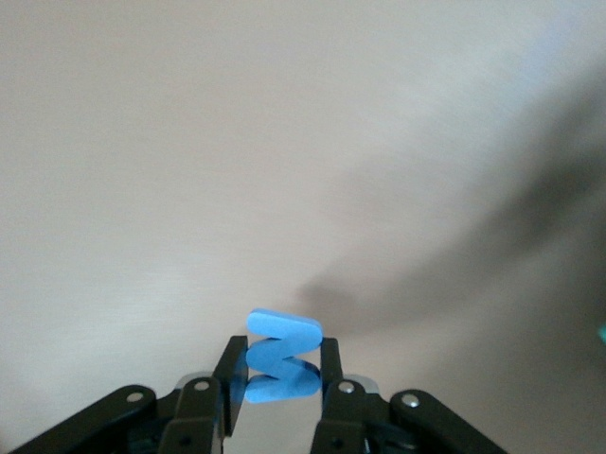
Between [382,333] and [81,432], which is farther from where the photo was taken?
[382,333]

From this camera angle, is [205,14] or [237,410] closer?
[237,410]

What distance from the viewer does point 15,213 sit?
0.686 ft

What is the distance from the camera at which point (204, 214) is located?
0.661ft

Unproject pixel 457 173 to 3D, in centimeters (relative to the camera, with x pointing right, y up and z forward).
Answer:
(8.0, 3.0, 19.2)

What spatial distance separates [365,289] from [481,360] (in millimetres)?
71

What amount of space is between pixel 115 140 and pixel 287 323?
147 millimetres

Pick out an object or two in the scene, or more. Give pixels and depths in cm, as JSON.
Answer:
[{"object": "blue zigzag letter", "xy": [280, 357], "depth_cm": 14.5}]

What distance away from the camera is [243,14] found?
201 mm

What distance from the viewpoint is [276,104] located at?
0.654 feet

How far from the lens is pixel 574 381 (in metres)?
0.188

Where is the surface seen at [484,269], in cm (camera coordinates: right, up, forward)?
(9.3, -2.0, 19.1)

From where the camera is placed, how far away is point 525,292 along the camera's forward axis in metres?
0.190

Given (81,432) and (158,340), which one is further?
(158,340)

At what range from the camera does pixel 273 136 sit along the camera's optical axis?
0.654 ft

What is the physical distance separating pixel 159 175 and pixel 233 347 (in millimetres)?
109

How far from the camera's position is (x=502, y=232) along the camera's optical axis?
0.625 feet

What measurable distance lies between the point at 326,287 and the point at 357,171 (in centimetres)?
6.4
